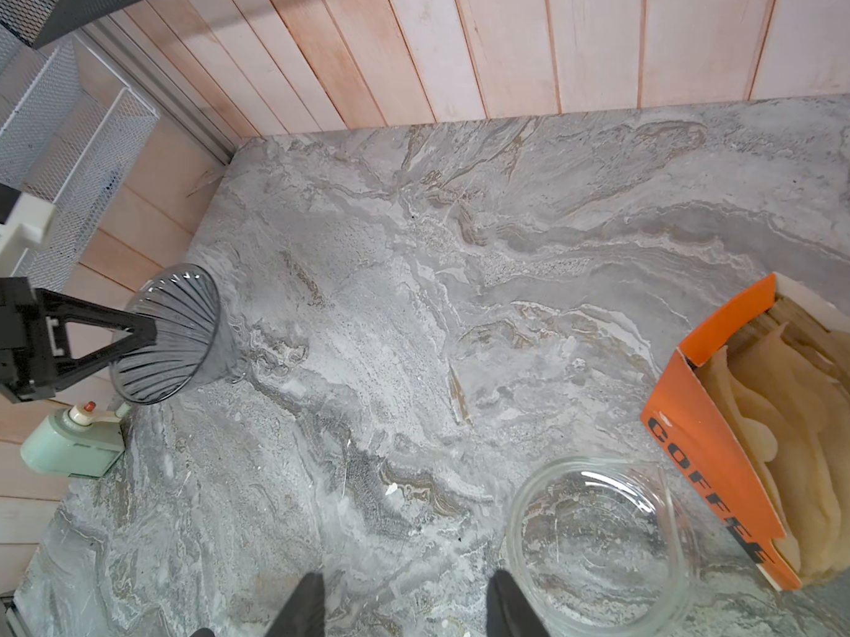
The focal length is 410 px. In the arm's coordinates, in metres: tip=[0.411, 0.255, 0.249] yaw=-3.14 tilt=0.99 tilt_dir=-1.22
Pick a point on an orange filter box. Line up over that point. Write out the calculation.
Orange filter box: pixel (682, 417)
Going straight down, the gripper lands at: (556, 573)
Gap right in the image ≈ 0.085 m
Gap up in the image ≈ 0.071 m
Image right, in the arm's axes = (cos(yaw), sin(yaw)) = (cos(-3.14), sin(-3.14)) = (-1.000, -0.002)
Image up, in the arm's axes = (-sin(yaw), cos(yaw)) = (0.002, -1.000)
Move = gap right * image right + gap up * image up = 0.085 * (-1.000, -0.002) + 0.071 * (0.002, -1.000) = (-0.085, -0.071) m
New position = tip + move = (0.411, 0.255) + (-0.085, -0.071) = (0.326, 0.184) m
Distance to move = sqrt((-0.085)^2 + (-0.071)^2) = 0.111 m
Lined up before the move (within 0.02 m)? 0.111 >= 0.02, so no
